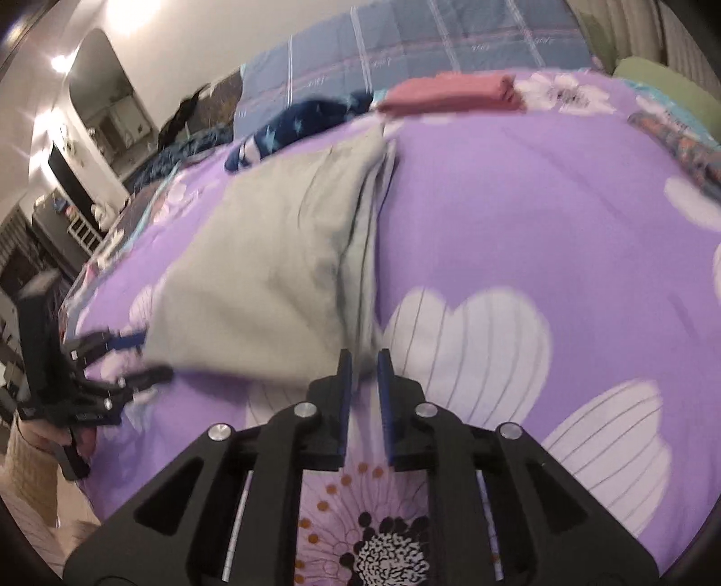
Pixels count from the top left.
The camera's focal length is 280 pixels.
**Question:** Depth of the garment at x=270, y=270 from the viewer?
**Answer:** 17.9 centimeters

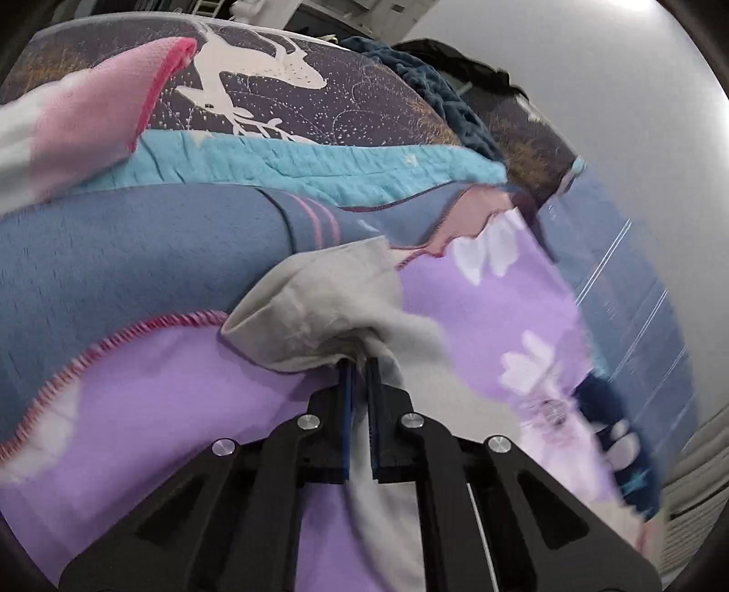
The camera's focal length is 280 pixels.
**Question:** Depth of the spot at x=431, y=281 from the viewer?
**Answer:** 20.1 centimeters

